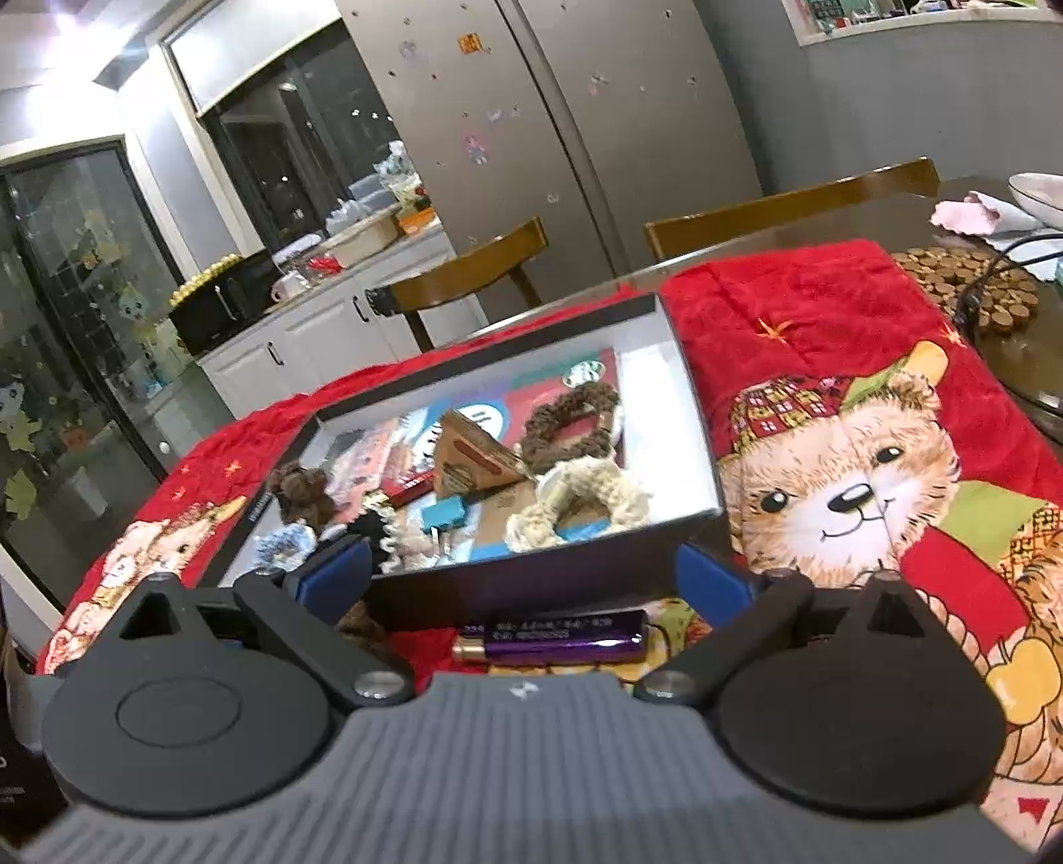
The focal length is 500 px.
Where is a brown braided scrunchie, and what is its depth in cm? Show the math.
Position in the image: (548, 421)
Endpoints: (521, 439), (613, 415)
Size in pixels = √((613 − 521)² + (439 − 415)²) = 95 px
Physical size ≈ 5.6 cm
Distance = focal length × physical size ÷ size in pixels = 500 × 5.6 ÷ 95 = 29.5 cm
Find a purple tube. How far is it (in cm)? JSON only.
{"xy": [606, 637], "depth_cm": 17.7}
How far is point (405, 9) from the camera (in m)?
0.980
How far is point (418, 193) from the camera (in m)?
1.774
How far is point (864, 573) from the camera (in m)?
0.151
